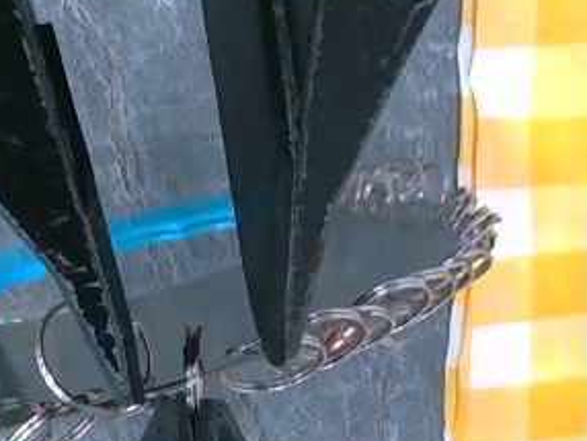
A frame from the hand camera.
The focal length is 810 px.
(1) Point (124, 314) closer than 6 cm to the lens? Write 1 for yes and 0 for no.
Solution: 0
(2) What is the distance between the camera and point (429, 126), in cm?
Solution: approx. 30.8 cm
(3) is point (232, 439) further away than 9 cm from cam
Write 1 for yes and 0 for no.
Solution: 1
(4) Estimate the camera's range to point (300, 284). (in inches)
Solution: approx. 4.9 in
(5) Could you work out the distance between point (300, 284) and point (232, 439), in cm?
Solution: approx. 2.6 cm
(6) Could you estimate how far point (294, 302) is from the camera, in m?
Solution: approx. 0.128 m
